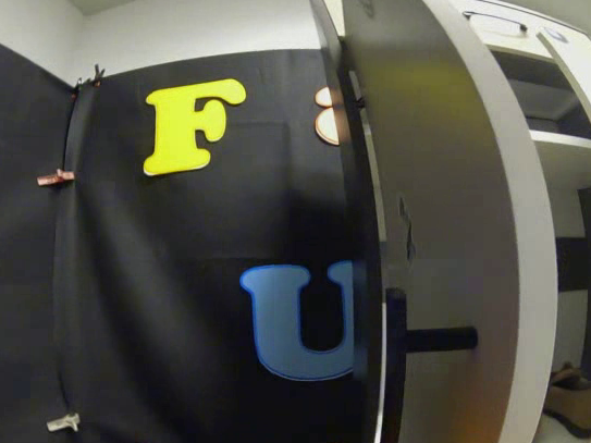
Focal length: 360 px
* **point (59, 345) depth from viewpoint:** 63 cm.
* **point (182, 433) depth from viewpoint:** 70 cm.
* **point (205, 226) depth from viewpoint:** 84 cm.
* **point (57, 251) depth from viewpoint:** 72 cm.
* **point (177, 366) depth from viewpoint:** 75 cm.
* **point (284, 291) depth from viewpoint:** 82 cm.
